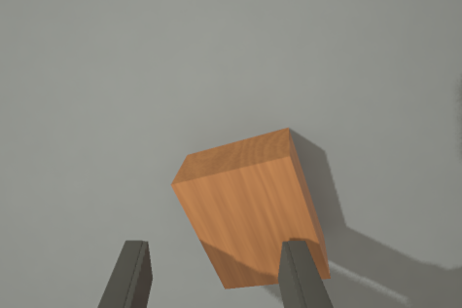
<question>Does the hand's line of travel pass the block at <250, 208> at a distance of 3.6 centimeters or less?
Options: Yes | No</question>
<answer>Yes</answer>
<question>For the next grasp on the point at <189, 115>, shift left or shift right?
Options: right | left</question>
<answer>left</answer>
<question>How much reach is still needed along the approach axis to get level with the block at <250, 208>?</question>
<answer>0.6 centimeters.</answer>
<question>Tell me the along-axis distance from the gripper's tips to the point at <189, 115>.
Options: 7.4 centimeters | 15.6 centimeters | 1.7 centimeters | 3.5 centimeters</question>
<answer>3.5 centimeters</answer>
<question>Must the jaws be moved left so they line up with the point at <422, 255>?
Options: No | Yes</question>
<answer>No</answer>
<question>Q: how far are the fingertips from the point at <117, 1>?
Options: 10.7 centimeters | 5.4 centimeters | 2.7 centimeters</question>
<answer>10.7 centimeters</answer>
